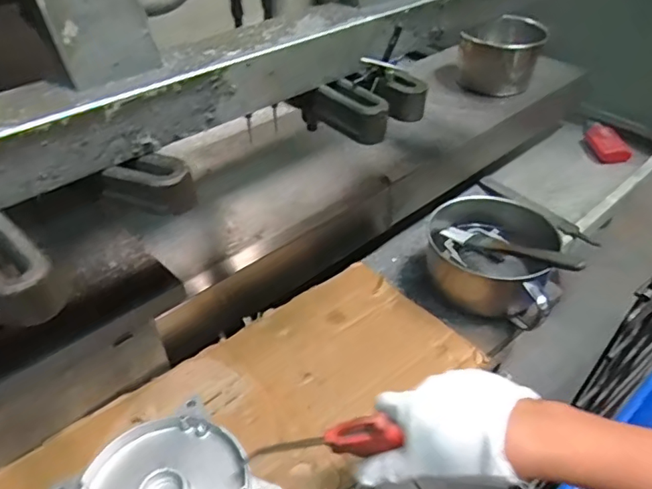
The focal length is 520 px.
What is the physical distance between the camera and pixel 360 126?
1.311ft

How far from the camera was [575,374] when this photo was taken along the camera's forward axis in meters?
1.367

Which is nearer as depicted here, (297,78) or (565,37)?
(297,78)

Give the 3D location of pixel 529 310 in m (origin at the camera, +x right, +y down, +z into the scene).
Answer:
(0.228, 0.074, 0.567)

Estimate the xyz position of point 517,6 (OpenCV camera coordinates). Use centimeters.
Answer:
(41.8, -51.7, 114.6)

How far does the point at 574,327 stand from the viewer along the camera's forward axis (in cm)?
174.7

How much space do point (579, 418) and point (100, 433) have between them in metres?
0.405

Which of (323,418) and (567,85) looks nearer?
(323,418)

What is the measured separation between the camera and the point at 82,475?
427mm

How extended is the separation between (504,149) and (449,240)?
1.347ft

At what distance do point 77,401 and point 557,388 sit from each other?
1.292 metres

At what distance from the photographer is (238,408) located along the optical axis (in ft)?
1.613

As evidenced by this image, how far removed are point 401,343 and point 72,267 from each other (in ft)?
1.136

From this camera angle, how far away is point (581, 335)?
1737mm

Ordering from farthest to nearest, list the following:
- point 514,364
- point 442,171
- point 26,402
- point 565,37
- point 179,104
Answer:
1. point 514,364
2. point 565,37
3. point 442,171
4. point 26,402
5. point 179,104

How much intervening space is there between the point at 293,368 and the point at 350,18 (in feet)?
1.069

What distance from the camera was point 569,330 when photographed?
1.758 m

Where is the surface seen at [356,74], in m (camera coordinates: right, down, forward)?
(0.026, -0.138, 0.429)

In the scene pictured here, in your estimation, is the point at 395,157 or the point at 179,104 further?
the point at 395,157

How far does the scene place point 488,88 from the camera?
2.920 feet

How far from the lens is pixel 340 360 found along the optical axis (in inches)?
21.29

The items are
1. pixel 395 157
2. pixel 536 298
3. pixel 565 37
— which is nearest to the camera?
pixel 536 298

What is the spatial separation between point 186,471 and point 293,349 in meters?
0.160
